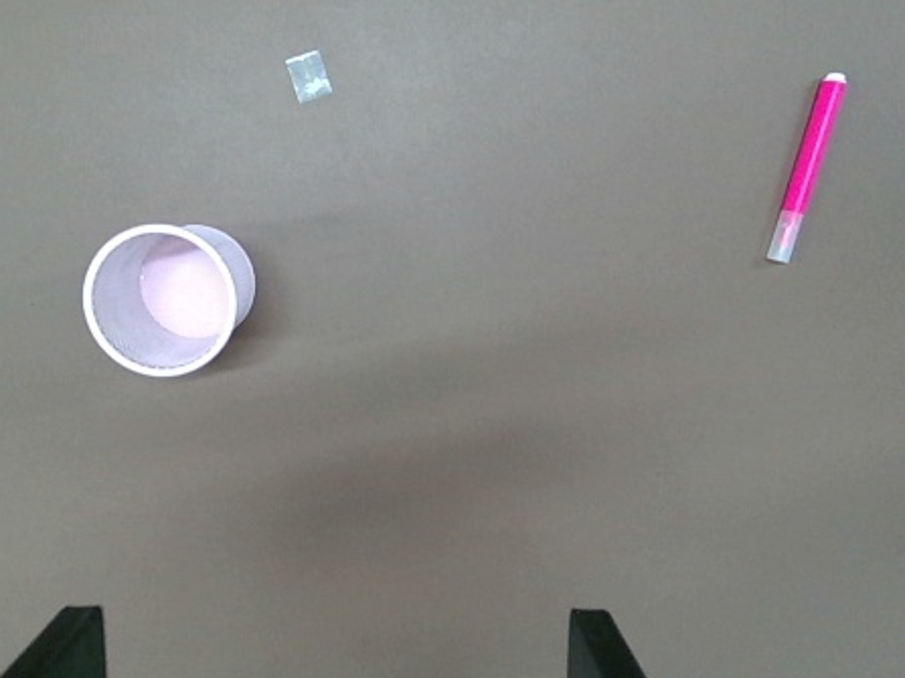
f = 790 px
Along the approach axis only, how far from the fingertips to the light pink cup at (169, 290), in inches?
roughly 15in
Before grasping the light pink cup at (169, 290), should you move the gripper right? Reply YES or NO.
NO
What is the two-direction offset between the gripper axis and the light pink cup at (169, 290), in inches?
6in left and 2in up
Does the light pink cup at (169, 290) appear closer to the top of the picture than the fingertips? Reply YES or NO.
YES
